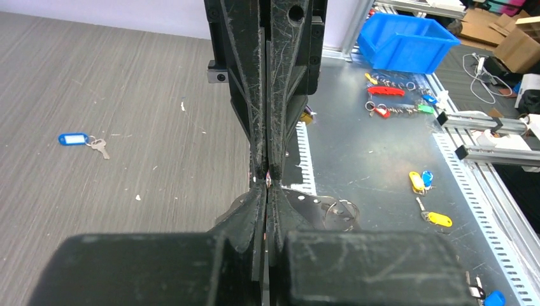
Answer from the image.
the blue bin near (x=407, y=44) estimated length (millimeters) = 261
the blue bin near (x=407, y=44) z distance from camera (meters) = 0.761
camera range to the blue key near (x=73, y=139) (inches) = 19.9
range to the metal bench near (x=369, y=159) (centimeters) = 60.7
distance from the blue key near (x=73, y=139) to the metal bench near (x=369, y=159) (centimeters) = 59.4
